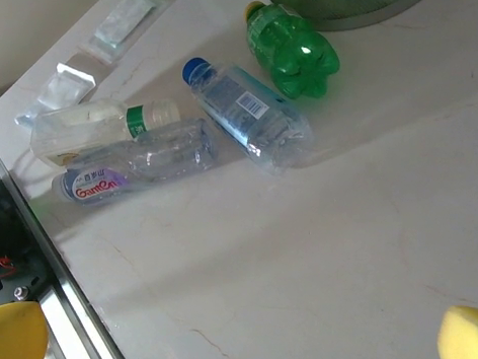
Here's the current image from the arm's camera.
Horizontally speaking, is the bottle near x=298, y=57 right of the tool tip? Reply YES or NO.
YES
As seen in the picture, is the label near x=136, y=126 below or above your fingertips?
Above
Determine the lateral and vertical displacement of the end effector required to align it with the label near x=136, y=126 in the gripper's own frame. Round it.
Left: 11 cm; down: 6 cm
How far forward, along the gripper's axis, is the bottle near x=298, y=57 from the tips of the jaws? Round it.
29 cm
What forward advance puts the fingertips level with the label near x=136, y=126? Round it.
33 cm
